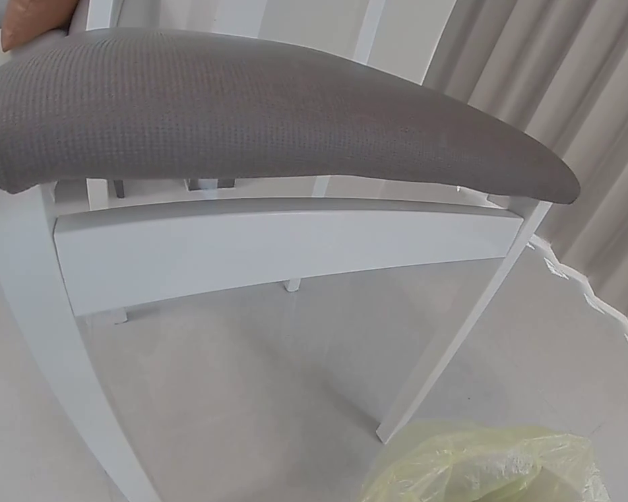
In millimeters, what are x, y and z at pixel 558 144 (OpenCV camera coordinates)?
(989, -510, 1261)

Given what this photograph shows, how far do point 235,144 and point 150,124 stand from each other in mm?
27

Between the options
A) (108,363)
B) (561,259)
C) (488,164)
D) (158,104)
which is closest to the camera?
(158,104)

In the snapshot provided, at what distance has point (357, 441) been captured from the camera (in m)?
0.47

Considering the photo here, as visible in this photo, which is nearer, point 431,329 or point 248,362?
point 248,362

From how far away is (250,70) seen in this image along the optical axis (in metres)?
0.12

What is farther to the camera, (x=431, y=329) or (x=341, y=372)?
(x=431, y=329)

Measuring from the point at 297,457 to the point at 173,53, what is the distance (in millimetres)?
479

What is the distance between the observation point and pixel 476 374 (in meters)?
0.64

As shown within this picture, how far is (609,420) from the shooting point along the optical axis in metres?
0.57

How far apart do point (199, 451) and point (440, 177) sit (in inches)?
18.02

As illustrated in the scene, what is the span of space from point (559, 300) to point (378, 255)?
112.8 cm

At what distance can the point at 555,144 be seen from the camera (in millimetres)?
1279

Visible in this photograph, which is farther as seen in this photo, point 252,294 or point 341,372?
point 252,294

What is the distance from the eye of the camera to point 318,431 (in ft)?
1.57

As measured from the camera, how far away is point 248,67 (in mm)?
124

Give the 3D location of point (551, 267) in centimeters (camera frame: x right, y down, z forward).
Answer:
(94.6, 2.7, 120.9)

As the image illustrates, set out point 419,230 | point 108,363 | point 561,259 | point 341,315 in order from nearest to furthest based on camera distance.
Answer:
point 419,230, point 108,363, point 341,315, point 561,259

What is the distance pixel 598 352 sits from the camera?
792 millimetres

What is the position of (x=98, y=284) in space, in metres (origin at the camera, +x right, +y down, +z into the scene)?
(-0.091, 0.010, 0.140)

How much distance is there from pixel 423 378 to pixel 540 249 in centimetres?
125.8

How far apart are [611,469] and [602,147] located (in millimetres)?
1213

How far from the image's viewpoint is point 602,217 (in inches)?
41.30
